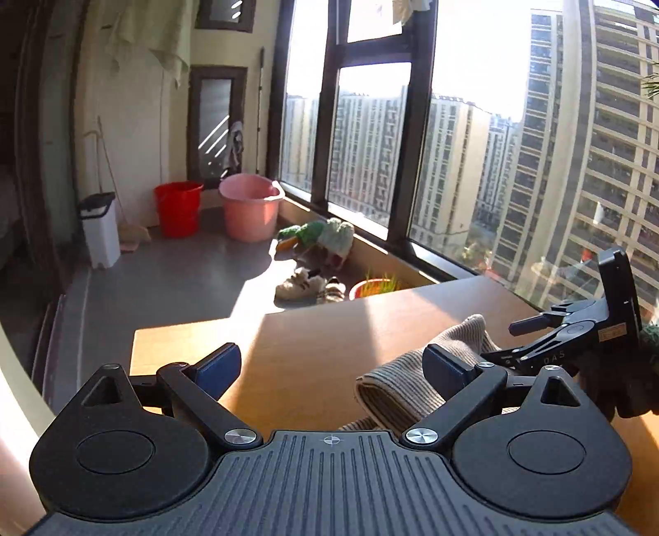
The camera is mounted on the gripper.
In this picture, how far from the camera is the spot at (412, 87), in metres? A rough figure will do. Answer in JSON.
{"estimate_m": 1.1}
In this picture, how far from the camera is the spot at (213, 240), in metres? A rough figure will do. Answer in JSON.
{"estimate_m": 1.9}
In this picture, how far from the camera is the spot at (365, 73), in metres? A rough figure will do. Answer in JSON.
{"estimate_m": 1.4}
In this picture, how far from the camera is the spot at (305, 121), in metres? A rough figure will do. Answer in JSON.
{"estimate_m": 1.9}
In this picture, how far from the camera is the spot at (326, 176), in metres? A rough figure will do. Answer in JSON.
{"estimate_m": 1.9}
